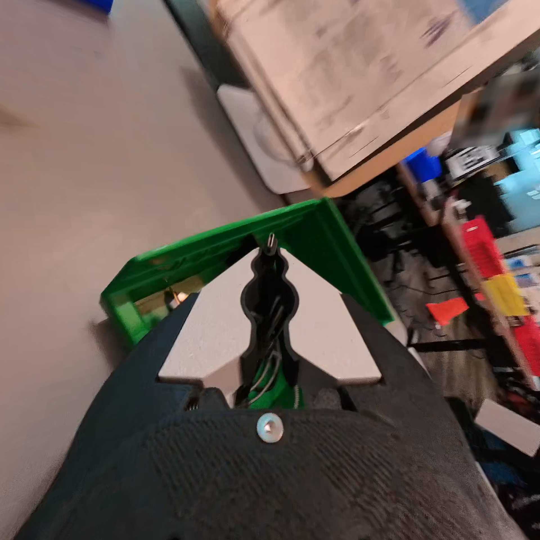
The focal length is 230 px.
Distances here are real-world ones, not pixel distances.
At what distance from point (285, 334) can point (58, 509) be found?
61mm

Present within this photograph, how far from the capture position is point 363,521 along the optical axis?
3.8 cm

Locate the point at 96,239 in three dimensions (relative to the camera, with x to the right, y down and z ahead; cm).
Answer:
(-16.8, -3.0, 22.0)

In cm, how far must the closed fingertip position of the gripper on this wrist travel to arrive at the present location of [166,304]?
14.9

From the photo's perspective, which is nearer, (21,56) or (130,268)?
(130,268)

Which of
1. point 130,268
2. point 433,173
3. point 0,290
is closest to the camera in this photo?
point 130,268

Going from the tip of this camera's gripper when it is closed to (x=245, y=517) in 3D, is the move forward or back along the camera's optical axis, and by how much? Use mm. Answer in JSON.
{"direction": "back", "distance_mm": 114}

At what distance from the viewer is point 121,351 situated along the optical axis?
0.668 ft

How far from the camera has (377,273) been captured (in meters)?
2.23

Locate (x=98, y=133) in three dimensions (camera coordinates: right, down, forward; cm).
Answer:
(-19.3, -15.3, 25.5)

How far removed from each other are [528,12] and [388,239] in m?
1.81

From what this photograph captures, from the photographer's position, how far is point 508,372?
12.901 feet

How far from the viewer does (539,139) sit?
4161 millimetres

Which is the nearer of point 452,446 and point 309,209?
point 452,446

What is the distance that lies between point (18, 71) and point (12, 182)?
0.13m

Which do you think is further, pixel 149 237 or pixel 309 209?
pixel 309 209

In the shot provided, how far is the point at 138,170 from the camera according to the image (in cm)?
27.0

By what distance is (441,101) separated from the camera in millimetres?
289

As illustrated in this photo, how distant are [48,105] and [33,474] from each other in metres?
0.32

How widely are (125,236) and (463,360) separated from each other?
165.31 inches

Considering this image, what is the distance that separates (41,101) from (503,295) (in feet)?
6.69

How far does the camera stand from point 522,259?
5.387 ft

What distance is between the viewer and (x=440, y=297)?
3.36 m

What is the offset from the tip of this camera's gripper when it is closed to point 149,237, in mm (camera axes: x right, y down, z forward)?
(-134, -21, 99)

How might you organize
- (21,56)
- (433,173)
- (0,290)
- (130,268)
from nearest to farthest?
1. (130,268)
2. (0,290)
3. (21,56)
4. (433,173)

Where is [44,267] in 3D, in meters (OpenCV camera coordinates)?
(-0.189, -0.002, 0.189)

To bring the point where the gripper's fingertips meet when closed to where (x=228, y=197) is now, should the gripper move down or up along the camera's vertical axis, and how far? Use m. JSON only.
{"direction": "up", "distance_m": 0.097}
